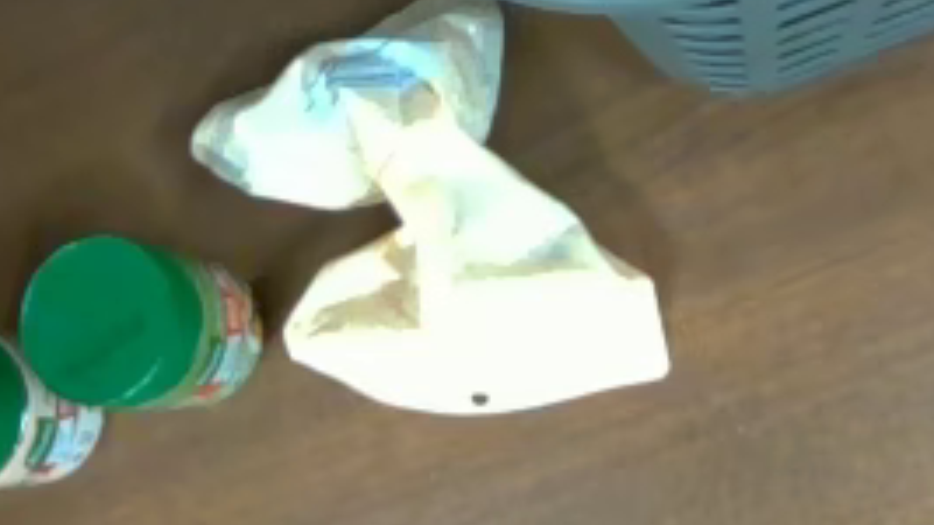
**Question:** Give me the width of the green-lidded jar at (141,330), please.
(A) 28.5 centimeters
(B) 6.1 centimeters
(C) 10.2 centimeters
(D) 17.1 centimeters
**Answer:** B

